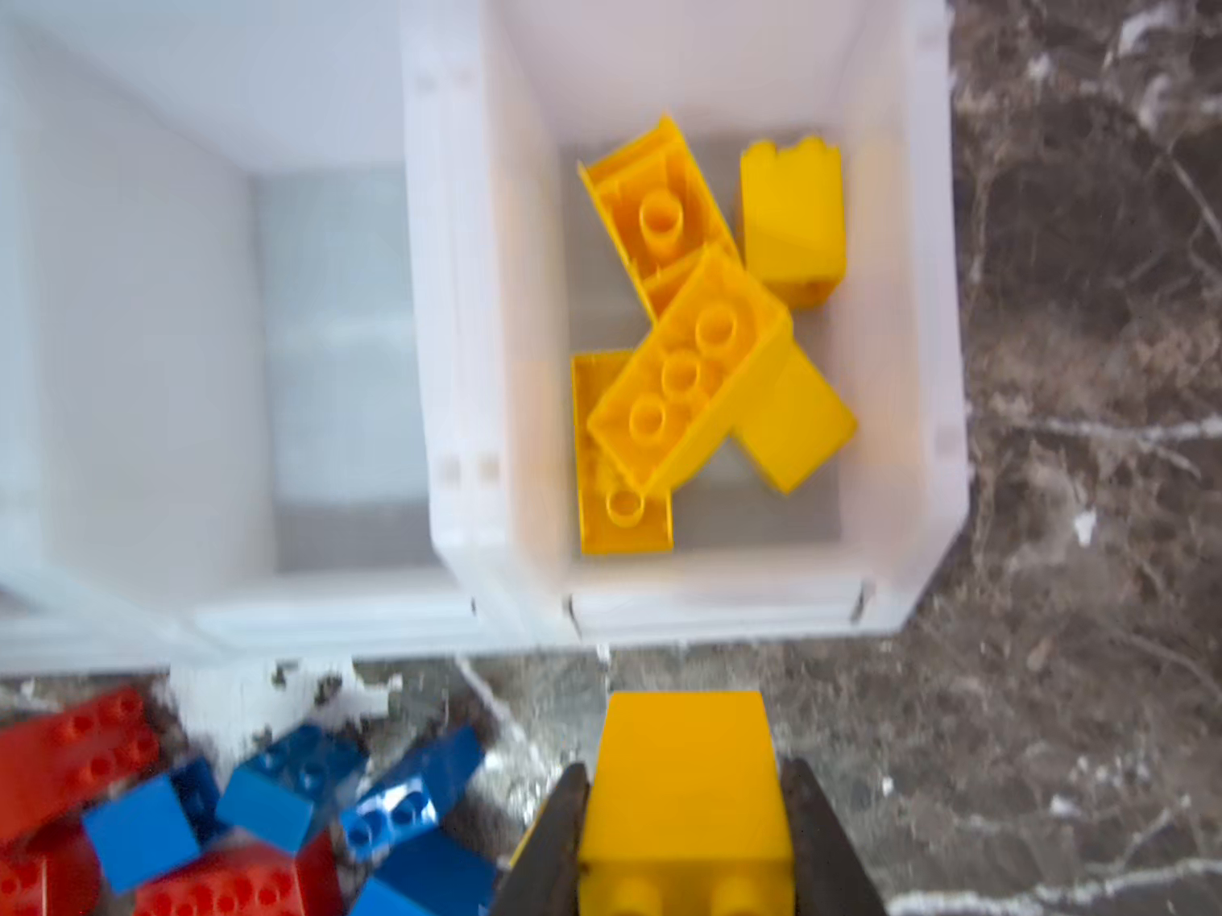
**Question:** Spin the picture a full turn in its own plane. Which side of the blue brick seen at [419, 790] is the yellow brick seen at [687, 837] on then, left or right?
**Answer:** right

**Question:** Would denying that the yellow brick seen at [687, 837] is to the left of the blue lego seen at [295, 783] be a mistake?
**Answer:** no

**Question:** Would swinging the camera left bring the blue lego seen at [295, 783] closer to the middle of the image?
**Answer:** yes

